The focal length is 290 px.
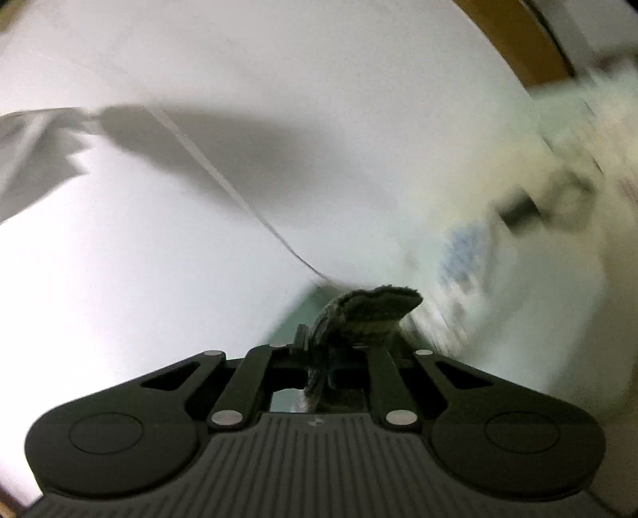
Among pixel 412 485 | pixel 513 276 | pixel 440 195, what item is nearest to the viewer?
pixel 412 485

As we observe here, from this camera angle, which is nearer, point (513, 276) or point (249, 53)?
point (513, 276)

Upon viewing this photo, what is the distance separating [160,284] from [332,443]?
66.8 cm

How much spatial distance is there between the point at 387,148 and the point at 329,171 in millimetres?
151

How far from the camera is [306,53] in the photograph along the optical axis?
55.4 centimetres

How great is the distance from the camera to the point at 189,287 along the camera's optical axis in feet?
2.050

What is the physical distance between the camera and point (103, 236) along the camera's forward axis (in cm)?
55.6

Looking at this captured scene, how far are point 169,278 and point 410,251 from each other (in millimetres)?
549

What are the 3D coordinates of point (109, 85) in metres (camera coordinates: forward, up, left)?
(0.470, 0.401, 0.483)

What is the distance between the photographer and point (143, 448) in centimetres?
3.9

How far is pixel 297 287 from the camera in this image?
669 millimetres

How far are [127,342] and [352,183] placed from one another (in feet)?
2.211

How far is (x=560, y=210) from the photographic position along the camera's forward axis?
35.7 cm

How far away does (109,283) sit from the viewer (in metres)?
0.581

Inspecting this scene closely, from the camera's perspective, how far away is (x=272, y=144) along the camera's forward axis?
1.942ft

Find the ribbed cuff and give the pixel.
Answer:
(370,307)

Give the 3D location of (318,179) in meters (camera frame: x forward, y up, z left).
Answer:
(0.626, 0.170, -0.001)

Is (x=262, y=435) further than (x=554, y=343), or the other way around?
(x=554, y=343)
